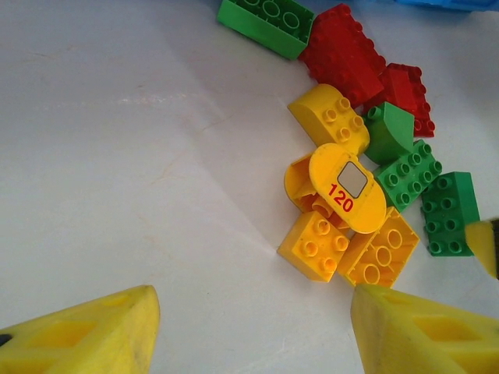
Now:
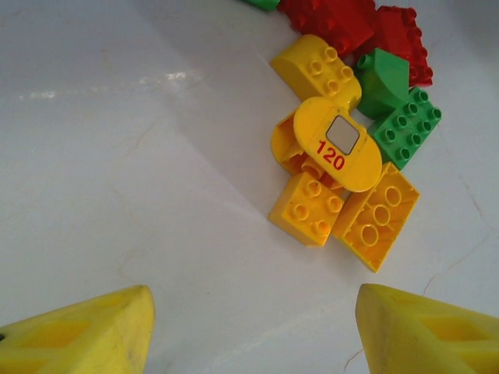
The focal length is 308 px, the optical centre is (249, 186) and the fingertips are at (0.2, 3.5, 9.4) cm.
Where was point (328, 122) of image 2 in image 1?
[340, 167]
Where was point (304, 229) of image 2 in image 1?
[312, 265]
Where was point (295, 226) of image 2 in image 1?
[303, 261]
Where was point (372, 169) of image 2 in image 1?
[377, 213]
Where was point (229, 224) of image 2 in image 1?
[242, 255]
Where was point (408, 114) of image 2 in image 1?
[412, 163]
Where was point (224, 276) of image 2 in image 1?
[233, 303]
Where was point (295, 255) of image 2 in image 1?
[301, 289]
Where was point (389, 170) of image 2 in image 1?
[392, 214]
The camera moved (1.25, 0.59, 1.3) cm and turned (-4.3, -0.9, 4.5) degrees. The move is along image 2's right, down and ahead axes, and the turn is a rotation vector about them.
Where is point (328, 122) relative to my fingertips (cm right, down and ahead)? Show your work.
In image 1: (340, 167)
Lens distortion: small
Corrected for the turn = (340, 167) rotated by (4.3, 0.9, -4.5) degrees = (343, 136)
Shift in x = 343 - 328 = 15 px
Pixels from centre = 343 - 249 = 94 px
Depth = (focal length * move right - pixels from centre * move ahead) / shift = (308 * 1.25 - 94 * 1.3) / 15 = (385 - 122.2) / 15 = 262.8 / 15 = 17.5 cm
Right of the camera = (x - centre x) * depth / focal length = (328 - 249) * 17.5 / 308 = 4.5 cm
Down from the camera = (y - centre y) * depth / focal length = (122 - 186) * 17.5 / 308 = -3.6 cm
Offset = (right, down, depth) - fingertips = (4.5, -3.6, 17.5) - (0.2, 3.5, 9.4) = (4.3, -7.1, 8.1) cm
Would the fingertips close on that exact spot? no
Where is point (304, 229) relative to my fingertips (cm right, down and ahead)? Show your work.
In image 1: (312, 265)
Lens distortion: small
Corrected for the turn = (312, 265) rotated by (4.3, 0.9, -4.5) degrees = (321, 236)
Shift in x = 321 - 304 = 17 px
Pixels from centre = 321 - 249 = 72 px
Depth = (focal length * move right - pixels from centre * move ahead) / shift = (308 * 1.25 - 72 * 1.3) / 17 = (385 - 93.6) / 17 = 291.4 / 17 = 17.1 cm
Right of the camera = (x - centre x) * depth / focal length = (304 - 249) * 17.1 / 308 = 3.1 cm
Down from the camera = (y - centre y) * depth / focal length = (229 - 186) * 17.1 / 308 = 2.4 cm
Offset = (right, down, depth) - fingertips = (3.1, 2.4, 17.1) - (0.2, 3.5, 9.4) = (2.9, -1.1, 7.7) cm
Would the fingertips close on that exact spot? no
